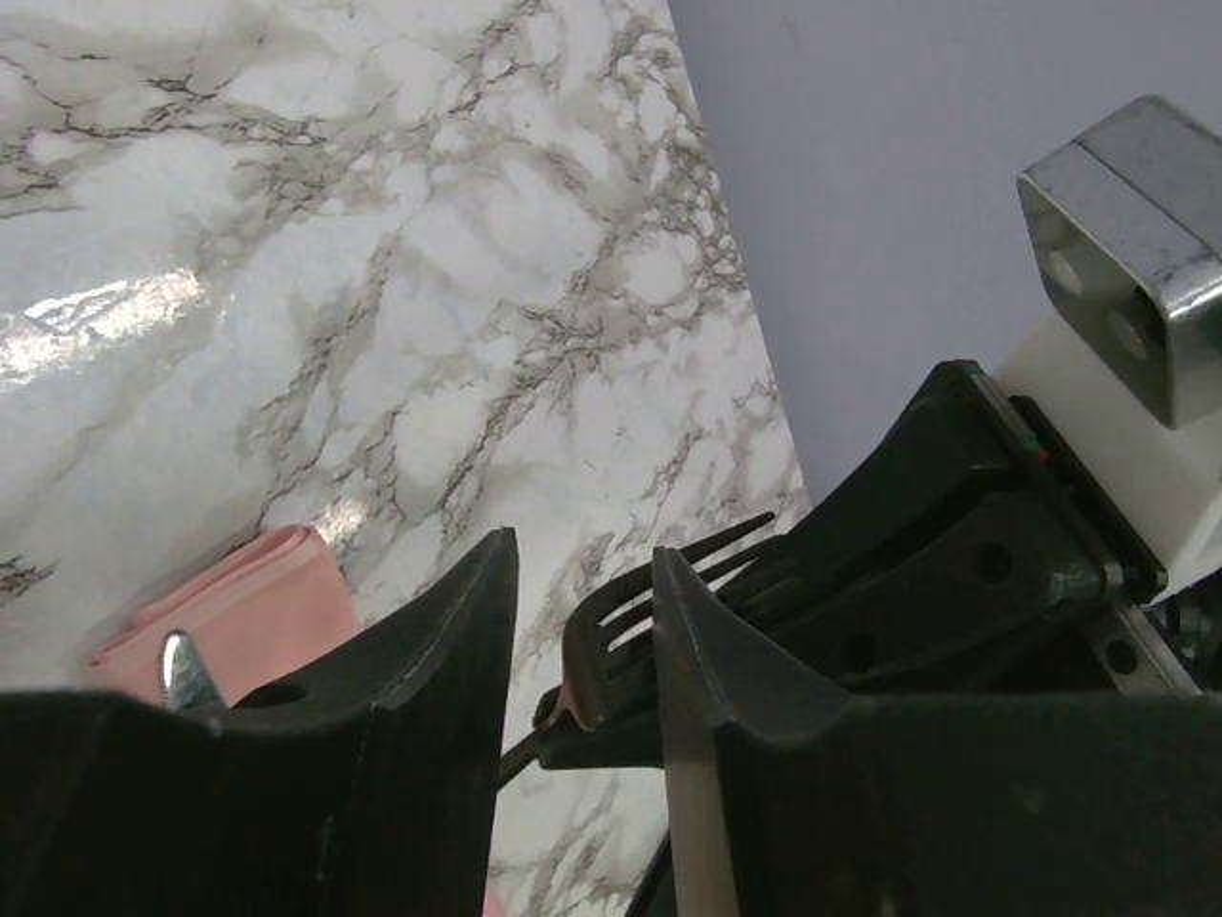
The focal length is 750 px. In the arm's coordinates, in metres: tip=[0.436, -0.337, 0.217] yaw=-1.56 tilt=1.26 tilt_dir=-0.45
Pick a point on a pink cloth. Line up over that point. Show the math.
Pink cloth: at (270, 610)
Spot straight below the gripper: (156, 570)
Offset right in the image ≈ 0.036 m
Offset up in the image ≈ -0.014 m
Image right, in the arm's axes = (cos(yaw), sin(yaw)) = (cos(-1.56), sin(-1.56)) = (0.011, -1.000)
Image up, in the arm's axes = (-sin(yaw), cos(yaw)) = (1.000, 0.011)
Move = offset right × image right + offset up × image up = 0.036 × (0.011, -1.000) + (-0.014) × (1.000, 0.011) = (-0.014, -0.036) m
Goal = tip + move = (0.436, -0.337) + (-0.014, -0.036) = (0.422, -0.373) m
Distance to move = √((-0.014)² + (-0.036)²) = 0.039 m
Lined up before the move (within 0.02 m)? 0.039 ≥ 0.02, so no
